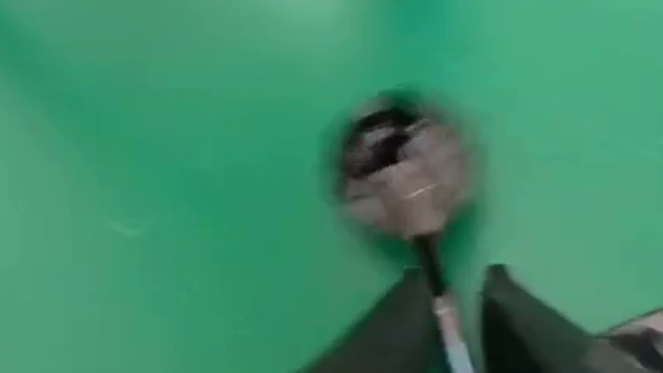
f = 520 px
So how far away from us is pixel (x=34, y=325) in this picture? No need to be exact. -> 108 millimetres
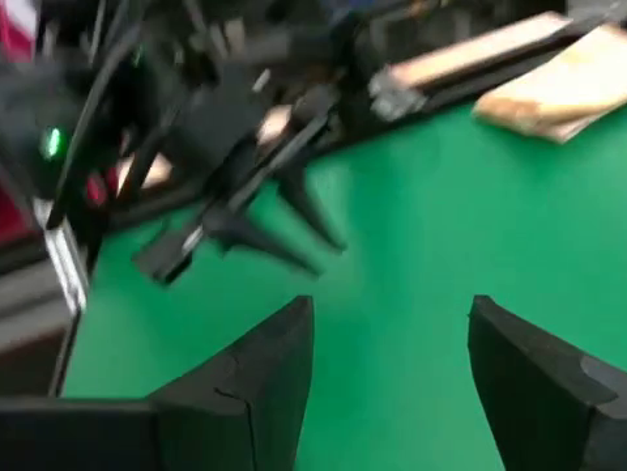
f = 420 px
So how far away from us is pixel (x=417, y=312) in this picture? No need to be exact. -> 342 millimetres
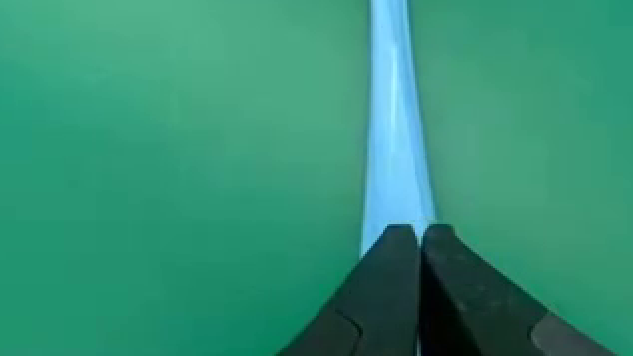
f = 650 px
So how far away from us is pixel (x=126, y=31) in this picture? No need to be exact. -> 177 millimetres
